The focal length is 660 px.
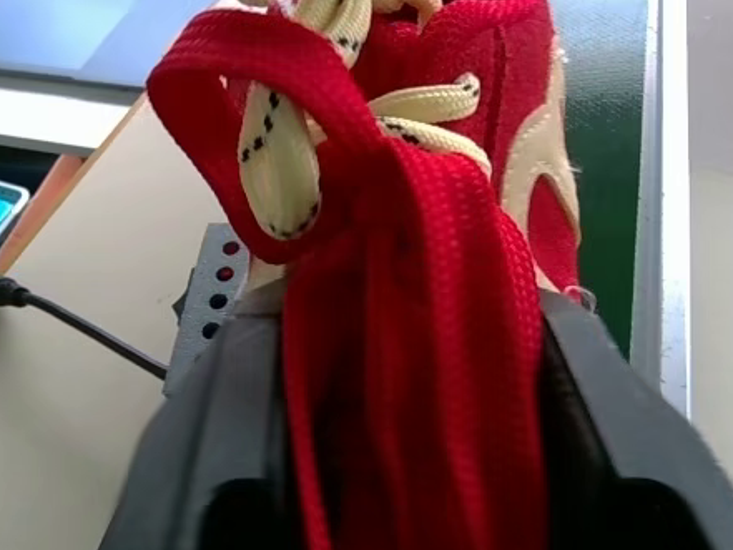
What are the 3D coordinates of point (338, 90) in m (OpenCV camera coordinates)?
(-0.003, -0.020, 0.070)

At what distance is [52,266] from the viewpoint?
24.9 centimetres

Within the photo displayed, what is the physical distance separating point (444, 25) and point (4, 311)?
215 millimetres

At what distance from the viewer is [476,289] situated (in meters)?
0.064

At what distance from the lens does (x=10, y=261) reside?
0.254 meters

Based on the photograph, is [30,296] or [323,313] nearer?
[323,313]

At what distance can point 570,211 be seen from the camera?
120 millimetres

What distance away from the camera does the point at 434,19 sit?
9.3 cm

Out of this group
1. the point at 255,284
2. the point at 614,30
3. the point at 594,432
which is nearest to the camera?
the point at 594,432

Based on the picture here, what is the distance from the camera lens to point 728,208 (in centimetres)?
23.3

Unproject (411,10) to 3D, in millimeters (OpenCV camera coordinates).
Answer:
(7, -40, 98)

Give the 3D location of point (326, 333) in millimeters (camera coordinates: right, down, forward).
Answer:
(-5, 6, 73)

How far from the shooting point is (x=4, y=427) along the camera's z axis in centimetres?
21.2

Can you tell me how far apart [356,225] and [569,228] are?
2.33 inches

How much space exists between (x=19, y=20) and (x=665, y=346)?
0.549 metres

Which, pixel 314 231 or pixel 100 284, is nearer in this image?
pixel 314 231

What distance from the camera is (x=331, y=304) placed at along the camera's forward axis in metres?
0.074

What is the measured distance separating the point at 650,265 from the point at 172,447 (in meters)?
0.127

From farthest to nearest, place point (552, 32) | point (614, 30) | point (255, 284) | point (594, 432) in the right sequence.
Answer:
point (614, 30) > point (552, 32) > point (255, 284) > point (594, 432)

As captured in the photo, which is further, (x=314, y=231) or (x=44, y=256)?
(x=44, y=256)

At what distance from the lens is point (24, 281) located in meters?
0.246

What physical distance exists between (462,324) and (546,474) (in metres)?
0.017

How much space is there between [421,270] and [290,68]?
0.026 metres
